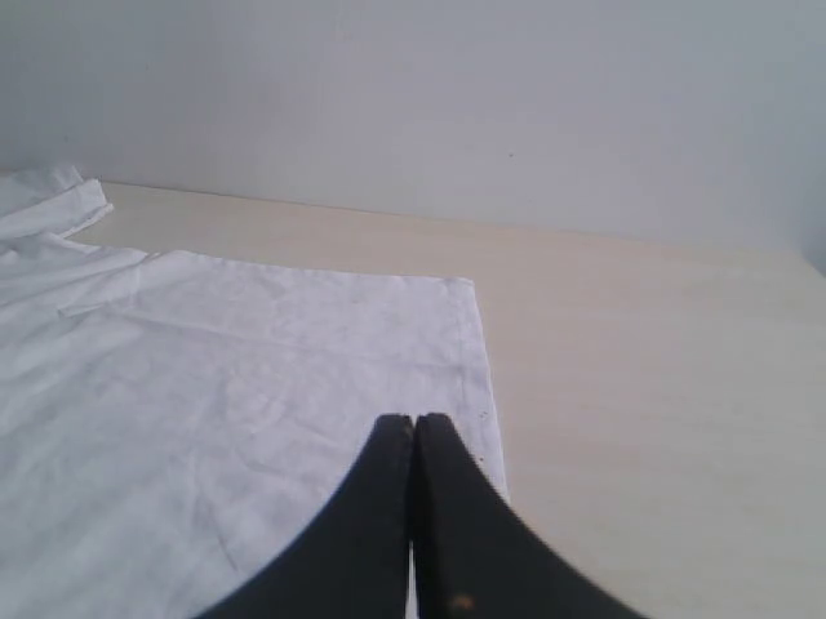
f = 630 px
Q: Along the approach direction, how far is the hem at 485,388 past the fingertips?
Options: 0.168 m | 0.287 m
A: 0.287 m
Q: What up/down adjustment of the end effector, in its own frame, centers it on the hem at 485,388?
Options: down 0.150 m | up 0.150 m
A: down 0.150 m
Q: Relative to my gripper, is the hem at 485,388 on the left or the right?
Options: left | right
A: right
